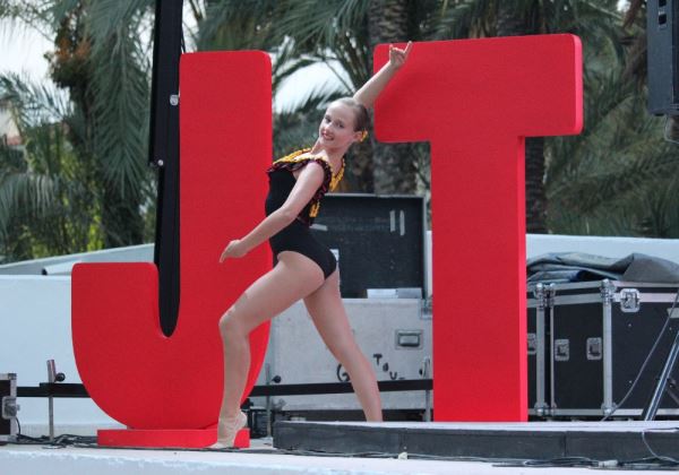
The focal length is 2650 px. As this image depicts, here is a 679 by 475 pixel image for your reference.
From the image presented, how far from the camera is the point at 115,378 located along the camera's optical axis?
1293cm

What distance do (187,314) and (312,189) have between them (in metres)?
1.31

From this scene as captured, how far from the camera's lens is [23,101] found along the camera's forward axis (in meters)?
42.7

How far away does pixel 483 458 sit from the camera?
9948mm

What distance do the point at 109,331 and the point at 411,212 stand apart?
20.9 feet

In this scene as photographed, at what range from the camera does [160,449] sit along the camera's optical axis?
12300mm

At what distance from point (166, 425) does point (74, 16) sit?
29.5 meters

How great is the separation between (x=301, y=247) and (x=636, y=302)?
4.47 m

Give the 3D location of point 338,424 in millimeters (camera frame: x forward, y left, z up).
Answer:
(11083, 2, -783)

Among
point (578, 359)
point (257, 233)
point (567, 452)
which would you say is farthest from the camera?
point (578, 359)

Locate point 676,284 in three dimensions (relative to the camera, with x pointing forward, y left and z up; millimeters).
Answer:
(16271, -2067, -288)

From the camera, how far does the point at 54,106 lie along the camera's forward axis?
139 ft

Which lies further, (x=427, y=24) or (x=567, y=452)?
(x=427, y=24)

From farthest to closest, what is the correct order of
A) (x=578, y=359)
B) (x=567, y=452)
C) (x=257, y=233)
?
(x=578, y=359), (x=257, y=233), (x=567, y=452)

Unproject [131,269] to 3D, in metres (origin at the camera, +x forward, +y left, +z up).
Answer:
(12.96, 1.02, -0.16)

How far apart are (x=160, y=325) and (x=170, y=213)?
67cm

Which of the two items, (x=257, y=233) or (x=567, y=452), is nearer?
(x=567, y=452)

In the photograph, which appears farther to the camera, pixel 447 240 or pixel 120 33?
pixel 120 33

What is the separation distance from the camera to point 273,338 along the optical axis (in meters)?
17.2

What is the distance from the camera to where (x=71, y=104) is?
42.3m

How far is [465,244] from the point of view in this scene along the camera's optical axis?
13158mm

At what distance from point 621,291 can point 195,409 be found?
399 cm

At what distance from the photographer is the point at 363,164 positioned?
127 feet
